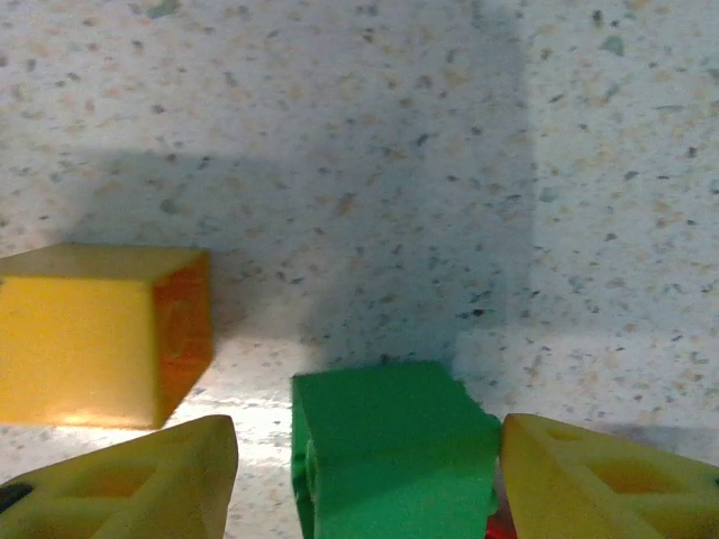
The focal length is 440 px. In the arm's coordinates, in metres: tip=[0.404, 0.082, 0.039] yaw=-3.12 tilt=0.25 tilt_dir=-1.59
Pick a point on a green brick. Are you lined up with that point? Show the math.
Green brick: pixel (388, 449)
Going straight down, the gripper lands at: (367, 437)
Error right in the picture: about 0.003 m
Error up in the picture: about 0.002 m
Picture right, in the arm's axes = (cos(yaw), sin(yaw)) = (cos(-3.12), sin(-3.12)) = (-1.000, -0.022)
Picture up, in the arm's axes = (-sin(yaw), cos(yaw)) = (0.022, -1.000)
Move = error right * picture right + error up * picture up = 0.003 * (-1.000, -0.022) + 0.002 * (0.022, -1.000) = (-0.003, -0.002) m
Target = tip + move = (0.404, 0.082) + (-0.003, -0.002) = (0.401, 0.080) m
Length of the move = sqrt((-0.003)^2 + (-0.002)^2) = 0.004 m
Lined up (within 0.02 m)? 0.004 < 0.02, so yes
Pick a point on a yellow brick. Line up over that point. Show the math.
Yellow brick: pixel (90, 331)
Going straight down, the gripper lands at: (367, 437)
Error right in the picture: about -0.052 m
Error up in the picture: about 0.026 m
Picture right, in the arm's axes = (cos(yaw), sin(yaw)) = (cos(-3.12), sin(-3.12)) = (-1.000, -0.022)
Picture up, in the arm's axes = (-sin(yaw), cos(yaw)) = (0.022, -1.000)
Move = error right * picture right + error up * picture up = -0.052 * (-1.000, -0.022) + 0.026 * (0.022, -1.000) = (0.053, -0.025) m
Target = tip + move = (0.404, 0.082) + (0.053, -0.025) = (0.457, 0.057) m
Length of the move = sqrt(0.053^2 + (-0.025)^2) = 0.059 m
Lined up to begin with (within 0.02 m)? 0.059 >= 0.02, so no
